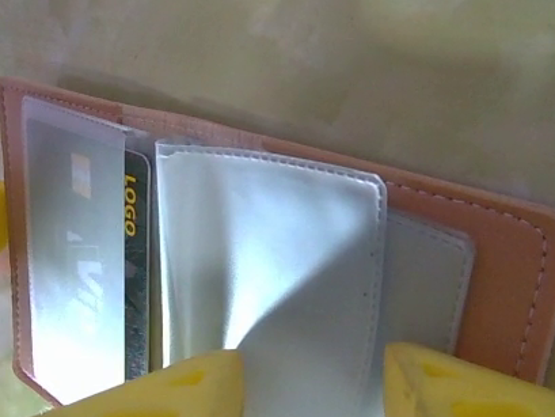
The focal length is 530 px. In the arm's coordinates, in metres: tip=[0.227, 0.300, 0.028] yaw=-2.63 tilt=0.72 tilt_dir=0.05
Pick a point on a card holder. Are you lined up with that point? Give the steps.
Card holder: at (516, 260)
Where the gripper would land if lowered straight down: (343, 349)
Error right in the image ≈ 0.029 m
Error up in the image ≈ 0.021 m
Image right, in the arm's axes = (cos(yaw), sin(yaw)) = (cos(-2.63), sin(-2.63)) = (-0.872, -0.490)
Image up, in the arm's axes = (-sin(yaw), cos(yaw)) = (0.490, -0.872)
Move = error right × image right + error up × image up = 0.029 × (-0.872, -0.490) + 0.021 × (0.490, -0.872) = (-0.015, -0.033) m
Target = tip + move = (0.227, 0.300) + (-0.015, -0.033) = (0.212, 0.267) m
Length of the move = √((-0.015)² + (-0.033)²) = 0.036 m
Lined up (within 0.02 m)? 0.036 ≥ 0.02, so no
